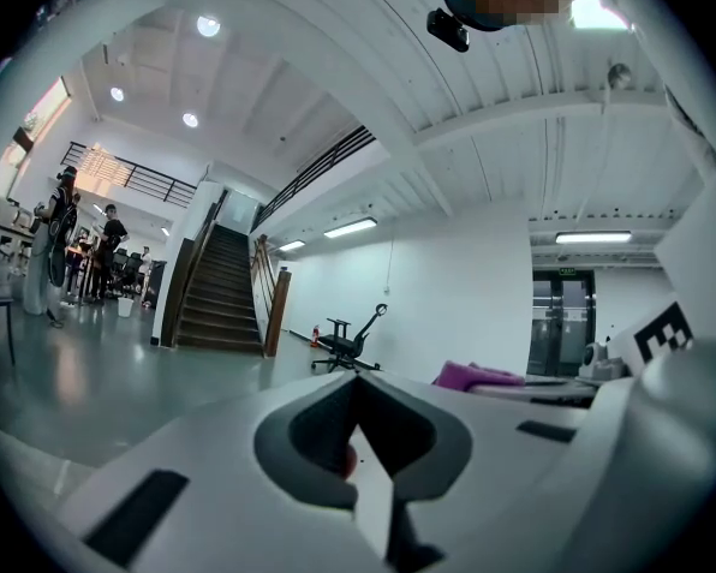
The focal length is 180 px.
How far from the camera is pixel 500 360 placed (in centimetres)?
155.9

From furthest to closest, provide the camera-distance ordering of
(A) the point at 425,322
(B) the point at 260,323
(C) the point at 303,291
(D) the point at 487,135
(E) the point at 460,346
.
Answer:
(C) the point at 303,291 → (B) the point at 260,323 → (A) the point at 425,322 → (E) the point at 460,346 → (D) the point at 487,135

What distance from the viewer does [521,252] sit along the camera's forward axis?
1.605m

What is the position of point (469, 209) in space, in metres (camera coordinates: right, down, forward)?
(1.503, -1.036, 2.106)

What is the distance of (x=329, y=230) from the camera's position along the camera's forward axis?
3.122 m

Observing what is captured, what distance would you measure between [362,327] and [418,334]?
0.993 meters

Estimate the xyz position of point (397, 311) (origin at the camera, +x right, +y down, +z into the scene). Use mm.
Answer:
(562, 366, 2564)

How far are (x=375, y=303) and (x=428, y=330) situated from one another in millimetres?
962

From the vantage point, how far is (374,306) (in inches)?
112.98

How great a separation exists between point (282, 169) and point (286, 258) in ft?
11.216

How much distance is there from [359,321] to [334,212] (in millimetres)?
1965

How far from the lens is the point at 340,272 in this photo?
3.637 metres

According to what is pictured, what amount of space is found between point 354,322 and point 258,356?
159.1 centimetres

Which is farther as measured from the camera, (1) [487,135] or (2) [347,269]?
(2) [347,269]

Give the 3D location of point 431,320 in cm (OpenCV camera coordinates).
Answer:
(94.0, 43.2, 219.3)

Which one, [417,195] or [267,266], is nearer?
[417,195]

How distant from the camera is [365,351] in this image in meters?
2.772

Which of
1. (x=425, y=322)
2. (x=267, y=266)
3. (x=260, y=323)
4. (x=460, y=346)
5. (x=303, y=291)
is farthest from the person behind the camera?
(x=303, y=291)

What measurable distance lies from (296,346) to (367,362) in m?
1.444

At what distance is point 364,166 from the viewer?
1741 millimetres

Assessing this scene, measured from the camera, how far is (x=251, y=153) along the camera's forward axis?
4.776 m

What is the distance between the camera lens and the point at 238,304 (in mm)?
2778

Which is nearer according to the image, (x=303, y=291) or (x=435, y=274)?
(x=435, y=274)
